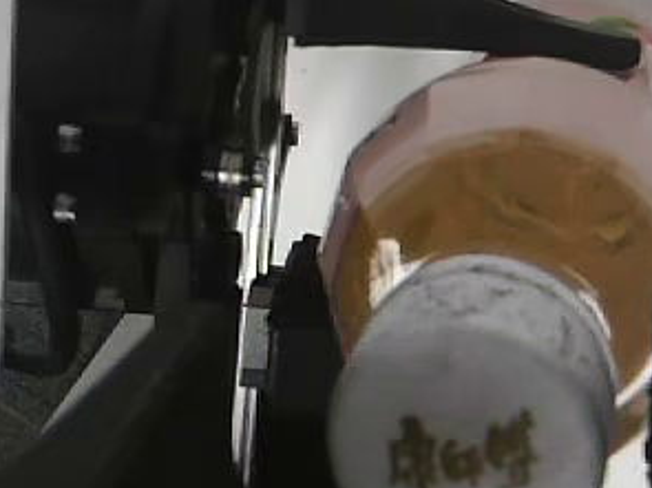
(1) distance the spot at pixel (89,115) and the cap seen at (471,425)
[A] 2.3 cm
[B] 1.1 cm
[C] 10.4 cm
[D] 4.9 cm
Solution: C
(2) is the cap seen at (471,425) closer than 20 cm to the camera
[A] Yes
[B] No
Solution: A
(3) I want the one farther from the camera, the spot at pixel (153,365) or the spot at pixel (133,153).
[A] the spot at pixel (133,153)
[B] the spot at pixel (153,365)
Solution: A
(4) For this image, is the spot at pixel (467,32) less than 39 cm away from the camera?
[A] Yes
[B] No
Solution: A
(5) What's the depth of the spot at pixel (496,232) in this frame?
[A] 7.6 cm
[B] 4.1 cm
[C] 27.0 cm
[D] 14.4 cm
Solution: D
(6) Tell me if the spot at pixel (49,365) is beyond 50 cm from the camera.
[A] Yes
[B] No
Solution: B
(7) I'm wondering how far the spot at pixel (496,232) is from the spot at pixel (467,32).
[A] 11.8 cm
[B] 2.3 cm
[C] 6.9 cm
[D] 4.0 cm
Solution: C
